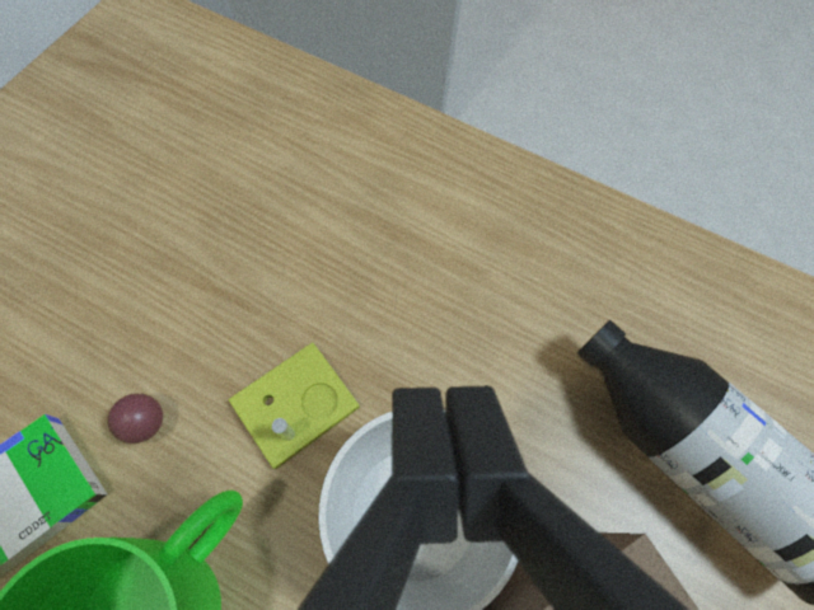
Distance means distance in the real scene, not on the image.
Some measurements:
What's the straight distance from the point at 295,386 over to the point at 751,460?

26.3 cm

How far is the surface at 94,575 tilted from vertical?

6°

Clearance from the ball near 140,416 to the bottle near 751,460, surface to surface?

26.1 cm

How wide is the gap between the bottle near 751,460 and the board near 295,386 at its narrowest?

14.3 cm

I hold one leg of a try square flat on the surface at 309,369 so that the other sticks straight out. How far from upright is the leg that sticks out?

0°

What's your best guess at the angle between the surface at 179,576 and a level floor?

89°

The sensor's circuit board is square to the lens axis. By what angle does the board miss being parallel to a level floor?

23°

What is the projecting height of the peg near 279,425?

3.1 cm

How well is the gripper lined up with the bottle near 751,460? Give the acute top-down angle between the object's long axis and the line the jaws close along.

48°

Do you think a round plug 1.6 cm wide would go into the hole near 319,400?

yes

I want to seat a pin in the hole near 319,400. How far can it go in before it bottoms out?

0.3 cm

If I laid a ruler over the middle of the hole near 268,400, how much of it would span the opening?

0.7 cm

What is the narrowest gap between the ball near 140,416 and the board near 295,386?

3.9 cm

